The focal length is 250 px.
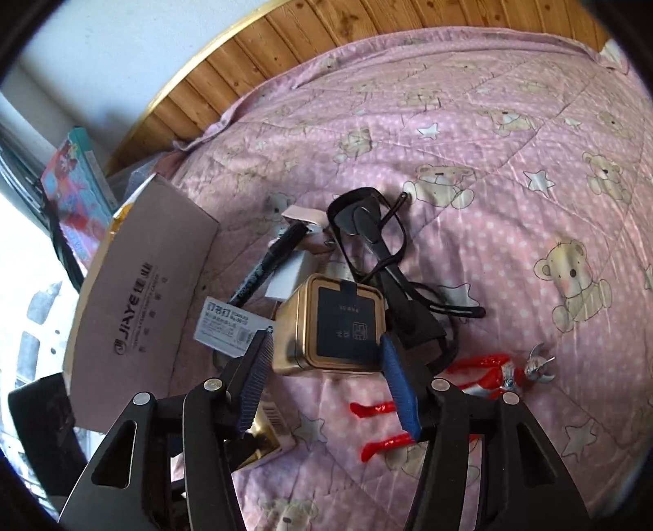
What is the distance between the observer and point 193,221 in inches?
11.35

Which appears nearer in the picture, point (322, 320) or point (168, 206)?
point (322, 320)

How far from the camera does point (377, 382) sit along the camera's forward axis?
0.143 meters

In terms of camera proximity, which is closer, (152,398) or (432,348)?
(152,398)

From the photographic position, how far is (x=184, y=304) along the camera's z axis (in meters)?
0.270

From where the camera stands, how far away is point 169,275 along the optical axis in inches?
10.05

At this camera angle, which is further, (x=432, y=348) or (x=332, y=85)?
(x=332, y=85)

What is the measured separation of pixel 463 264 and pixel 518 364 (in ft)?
0.245

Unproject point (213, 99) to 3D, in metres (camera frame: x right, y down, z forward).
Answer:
(-0.287, -0.448, 0.500)

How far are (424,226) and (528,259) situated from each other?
0.081m

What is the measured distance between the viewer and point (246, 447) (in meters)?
0.133

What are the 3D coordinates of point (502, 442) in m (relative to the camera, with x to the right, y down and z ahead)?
(0.051, 0.049, 0.045)

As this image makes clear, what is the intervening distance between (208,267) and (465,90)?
0.403 meters

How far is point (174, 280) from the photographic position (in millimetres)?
260

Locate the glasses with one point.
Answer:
(367, 233)

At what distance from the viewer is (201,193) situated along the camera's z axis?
0.420 meters

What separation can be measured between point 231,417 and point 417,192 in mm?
190

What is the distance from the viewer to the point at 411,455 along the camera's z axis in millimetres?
111
